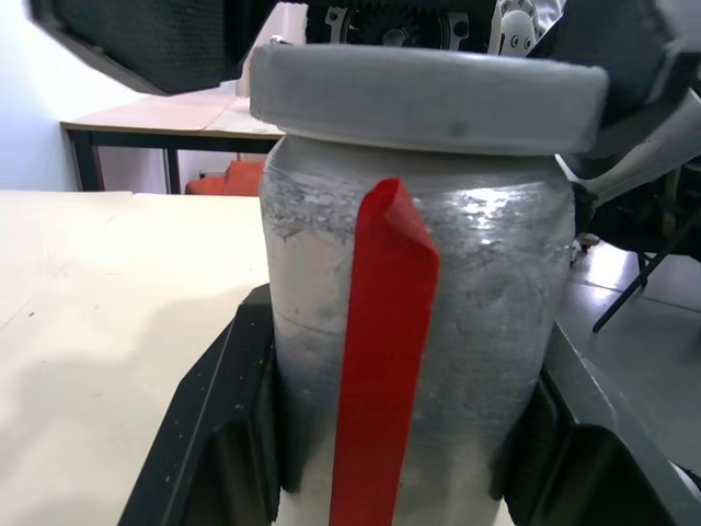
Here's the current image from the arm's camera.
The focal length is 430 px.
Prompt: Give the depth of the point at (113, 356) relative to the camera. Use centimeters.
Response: Around 31.6 centimeters.

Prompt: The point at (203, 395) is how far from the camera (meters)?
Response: Around 0.060 meters.

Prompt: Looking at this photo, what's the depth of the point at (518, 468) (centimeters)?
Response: Around 6.7 centimeters.

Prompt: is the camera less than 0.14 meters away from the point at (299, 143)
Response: Yes.

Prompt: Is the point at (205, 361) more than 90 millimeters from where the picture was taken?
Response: No.

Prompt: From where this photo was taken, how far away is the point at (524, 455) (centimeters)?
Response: Around 6.6 centimeters.

